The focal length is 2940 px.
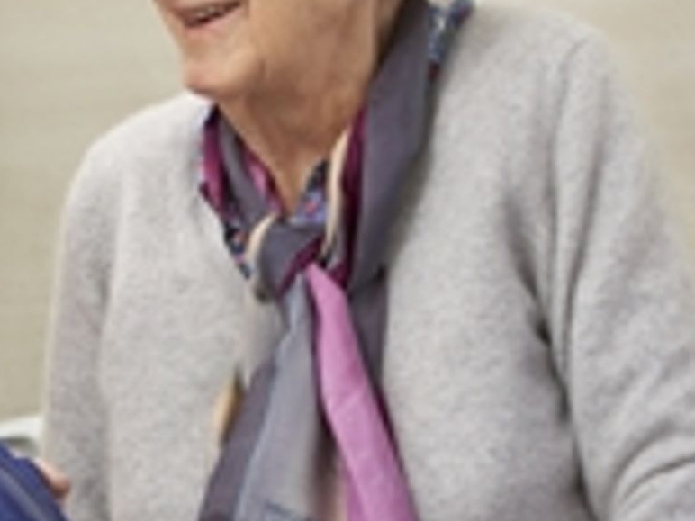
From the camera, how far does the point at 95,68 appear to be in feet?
9.67

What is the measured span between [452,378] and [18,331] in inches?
55.1

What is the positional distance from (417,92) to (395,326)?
139mm

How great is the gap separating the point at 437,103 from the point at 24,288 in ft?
4.35

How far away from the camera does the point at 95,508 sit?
70.8 inches

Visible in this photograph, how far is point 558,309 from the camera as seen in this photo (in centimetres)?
168

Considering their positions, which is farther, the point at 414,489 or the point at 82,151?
the point at 82,151

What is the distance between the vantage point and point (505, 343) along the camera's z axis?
167 centimetres

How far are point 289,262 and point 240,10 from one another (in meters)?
0.15

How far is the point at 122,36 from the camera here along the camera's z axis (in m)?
2.94

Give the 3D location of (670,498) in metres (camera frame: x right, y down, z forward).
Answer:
(0.18, 0.13, 1.62)

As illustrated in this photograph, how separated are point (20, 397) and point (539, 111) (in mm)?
1409

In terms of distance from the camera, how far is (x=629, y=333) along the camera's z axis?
1649mm

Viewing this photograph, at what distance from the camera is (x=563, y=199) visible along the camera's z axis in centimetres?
167

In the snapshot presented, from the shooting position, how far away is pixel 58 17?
2.95 metres

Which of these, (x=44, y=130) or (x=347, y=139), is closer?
(x=347, y=139)

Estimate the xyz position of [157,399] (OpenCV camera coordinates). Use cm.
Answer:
(-11, 8, 175)

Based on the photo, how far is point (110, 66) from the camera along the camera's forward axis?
116 inches

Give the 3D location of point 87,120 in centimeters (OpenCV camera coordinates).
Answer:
(-26, -14, 296)

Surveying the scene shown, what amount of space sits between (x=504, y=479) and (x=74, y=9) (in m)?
1.39
